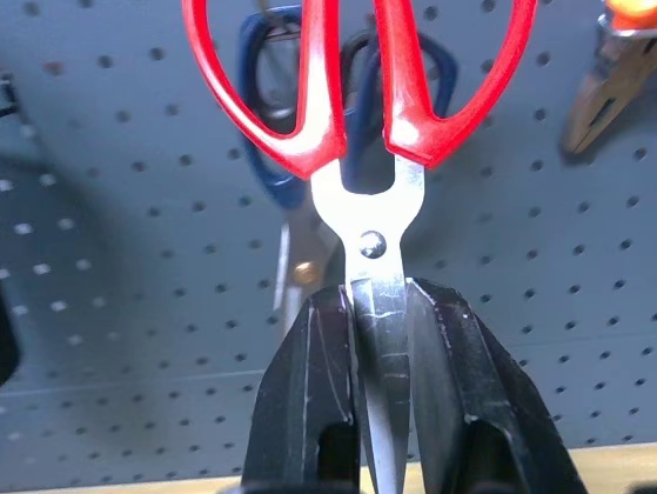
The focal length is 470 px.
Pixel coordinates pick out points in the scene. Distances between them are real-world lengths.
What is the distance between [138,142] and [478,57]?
6.88 inches

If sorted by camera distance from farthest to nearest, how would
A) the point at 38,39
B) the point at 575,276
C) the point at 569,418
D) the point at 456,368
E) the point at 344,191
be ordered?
the point at 569,418
the point at 575,276
the point at 38,39
the point at 344,191
the point at 456,368

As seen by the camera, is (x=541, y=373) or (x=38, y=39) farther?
(x=541, y=373)

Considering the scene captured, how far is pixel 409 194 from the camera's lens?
4.11 inches

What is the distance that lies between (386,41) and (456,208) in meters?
0.156

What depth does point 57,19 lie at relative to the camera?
0.218 m

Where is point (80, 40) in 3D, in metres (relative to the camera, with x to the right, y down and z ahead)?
(-0.118, -0.098, 0.221)

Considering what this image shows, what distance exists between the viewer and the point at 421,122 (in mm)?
103

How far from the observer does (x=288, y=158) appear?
0.107 metres

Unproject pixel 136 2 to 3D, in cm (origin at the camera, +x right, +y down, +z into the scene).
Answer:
(-8.8, -11.2, 21.3)

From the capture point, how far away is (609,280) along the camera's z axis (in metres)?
0.266

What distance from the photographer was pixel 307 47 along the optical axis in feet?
0.354

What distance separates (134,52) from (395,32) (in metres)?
0.164

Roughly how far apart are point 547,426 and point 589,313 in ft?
0.821

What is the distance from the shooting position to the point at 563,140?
0.233 m

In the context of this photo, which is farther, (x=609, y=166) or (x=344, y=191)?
(x=609, y=166)

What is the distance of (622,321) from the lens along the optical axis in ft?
0.914

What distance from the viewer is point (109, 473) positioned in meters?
0.354

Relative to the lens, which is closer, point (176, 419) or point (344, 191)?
point (344, 191)

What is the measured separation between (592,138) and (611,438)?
0.725 ft

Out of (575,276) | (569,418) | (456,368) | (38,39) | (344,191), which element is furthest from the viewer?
(569,418)

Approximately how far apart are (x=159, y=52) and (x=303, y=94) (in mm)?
151

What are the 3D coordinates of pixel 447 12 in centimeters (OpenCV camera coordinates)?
(5.5, -10.8, 21.3)
